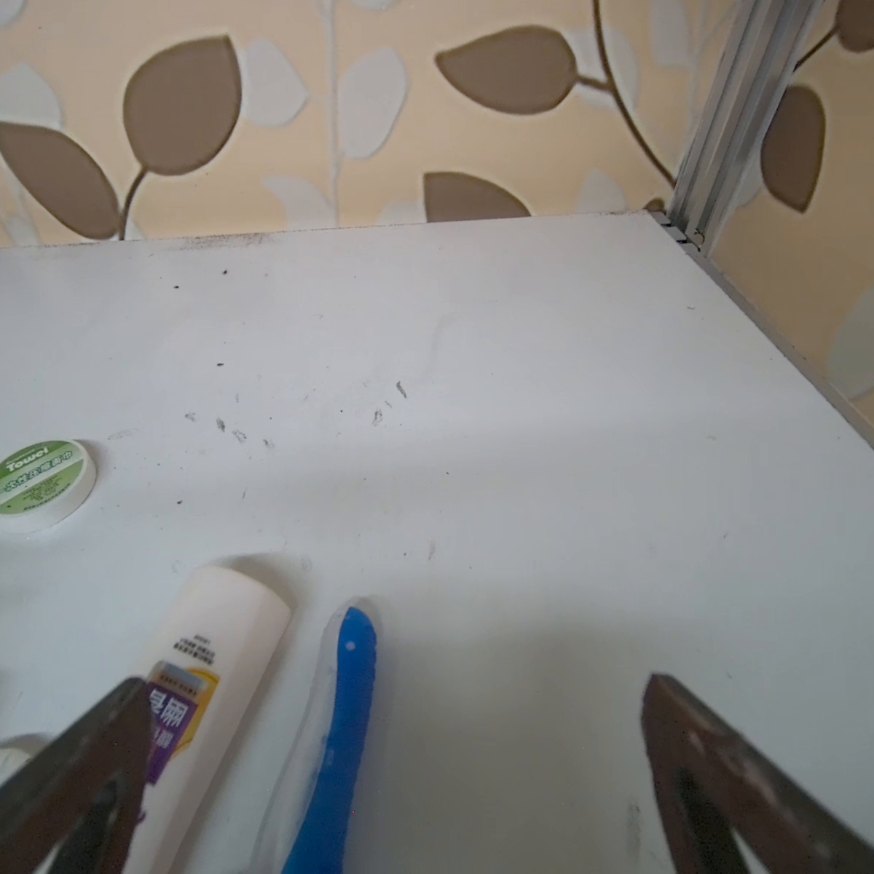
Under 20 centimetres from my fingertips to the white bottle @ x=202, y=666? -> yep
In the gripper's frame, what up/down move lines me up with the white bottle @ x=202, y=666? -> 6.0 centimetres down
